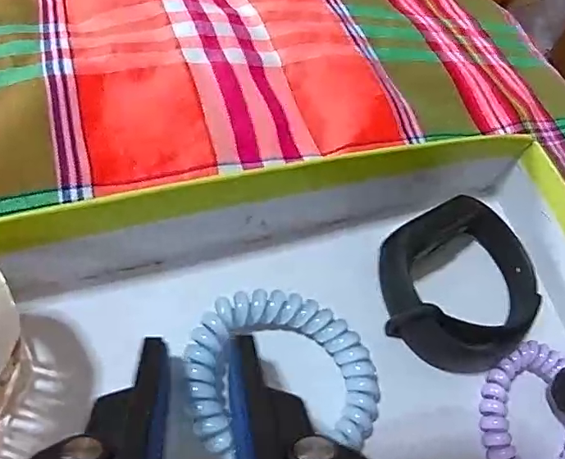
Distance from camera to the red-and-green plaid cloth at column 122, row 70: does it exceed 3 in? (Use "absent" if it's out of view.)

yes

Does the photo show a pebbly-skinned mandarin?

no

